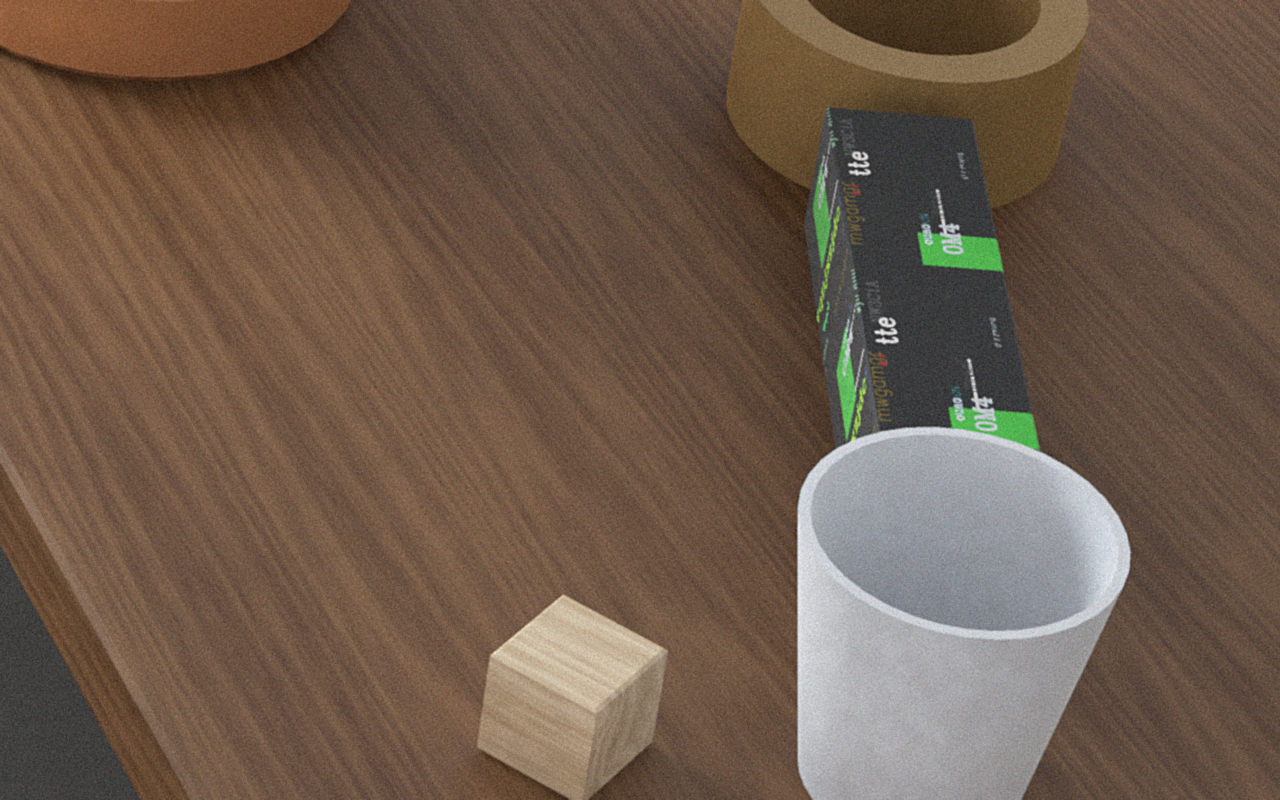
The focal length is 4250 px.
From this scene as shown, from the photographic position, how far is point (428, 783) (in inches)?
41.59

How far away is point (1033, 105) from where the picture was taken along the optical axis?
1282 millimetres

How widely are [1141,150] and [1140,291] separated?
0.079m

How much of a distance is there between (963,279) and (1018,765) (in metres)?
0.186

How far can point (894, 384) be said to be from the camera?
3.750 ft

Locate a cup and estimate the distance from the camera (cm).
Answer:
(954,566), 108.4 cm

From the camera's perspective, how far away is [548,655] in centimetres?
105.2

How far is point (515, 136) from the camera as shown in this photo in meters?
1.296

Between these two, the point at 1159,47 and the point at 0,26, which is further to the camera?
the point at 1159,47

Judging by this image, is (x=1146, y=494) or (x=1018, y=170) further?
(x=1018, y=170)

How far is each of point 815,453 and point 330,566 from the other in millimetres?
150

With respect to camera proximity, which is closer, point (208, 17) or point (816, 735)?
point (816, 735)

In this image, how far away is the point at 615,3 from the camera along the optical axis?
1.365 meters

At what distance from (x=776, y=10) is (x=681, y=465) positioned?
175 millimetres

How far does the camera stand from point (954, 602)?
3.569ft

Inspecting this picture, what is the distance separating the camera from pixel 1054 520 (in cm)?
106.5

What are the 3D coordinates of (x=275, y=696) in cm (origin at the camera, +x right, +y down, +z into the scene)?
(-9.2, 7.5, 107.5)

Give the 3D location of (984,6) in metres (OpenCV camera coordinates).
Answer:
(0.109, -0.124, 1.339)
